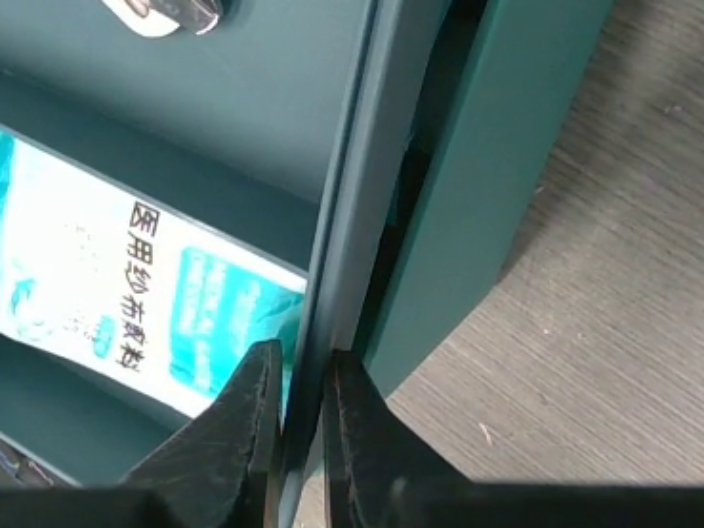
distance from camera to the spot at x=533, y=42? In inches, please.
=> 6.1
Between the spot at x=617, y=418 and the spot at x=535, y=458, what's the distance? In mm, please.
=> 36
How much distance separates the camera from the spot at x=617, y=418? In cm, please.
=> 26.8
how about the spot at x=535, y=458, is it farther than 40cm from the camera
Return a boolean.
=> false
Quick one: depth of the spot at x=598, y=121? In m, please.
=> 0.244
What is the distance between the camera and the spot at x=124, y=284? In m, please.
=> 0.166
